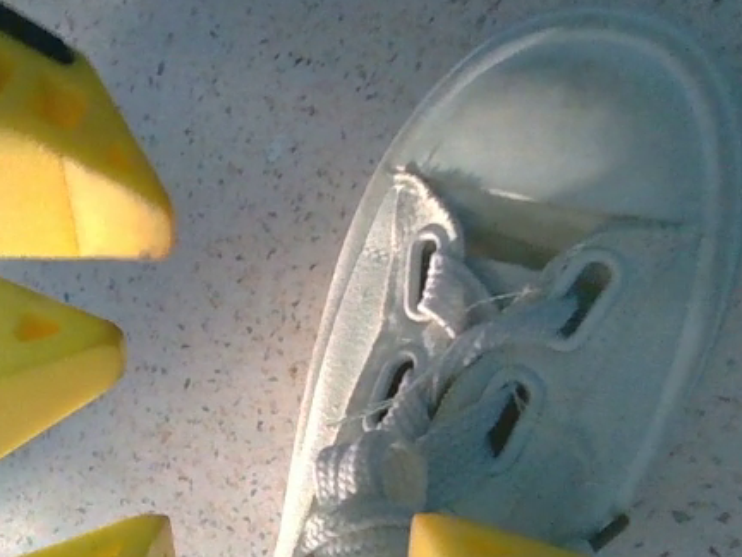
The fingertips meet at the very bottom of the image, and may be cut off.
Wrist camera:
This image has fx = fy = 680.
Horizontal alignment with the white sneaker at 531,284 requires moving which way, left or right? Right, I think.
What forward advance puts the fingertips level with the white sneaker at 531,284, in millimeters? 64 mm or so.
